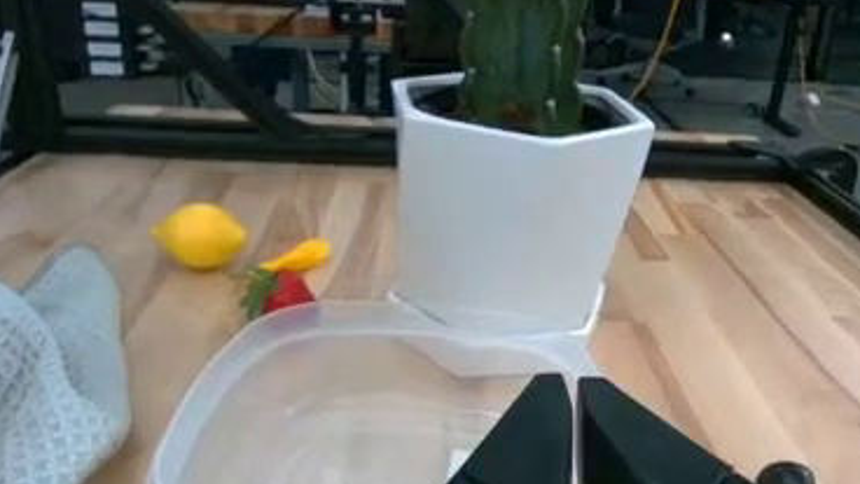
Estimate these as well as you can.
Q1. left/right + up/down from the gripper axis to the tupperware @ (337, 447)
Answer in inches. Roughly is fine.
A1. Move 4 in to the left and 5 in down.

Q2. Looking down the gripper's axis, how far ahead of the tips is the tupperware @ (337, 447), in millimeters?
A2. About 204 mm along the axis.

